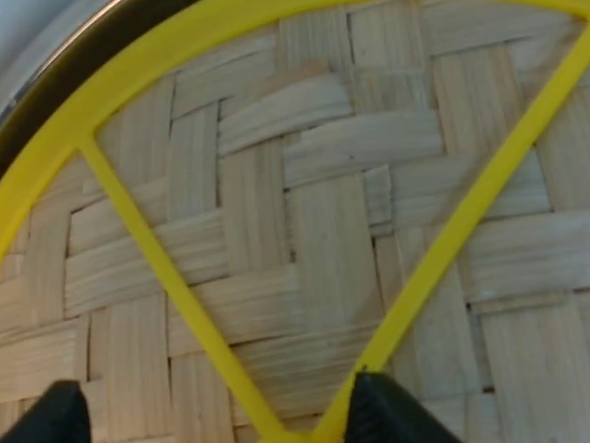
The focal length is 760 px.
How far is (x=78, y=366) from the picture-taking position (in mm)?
152

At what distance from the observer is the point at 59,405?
9.9 cm

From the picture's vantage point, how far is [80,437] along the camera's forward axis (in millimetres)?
104

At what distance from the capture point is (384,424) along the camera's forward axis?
0.331ft
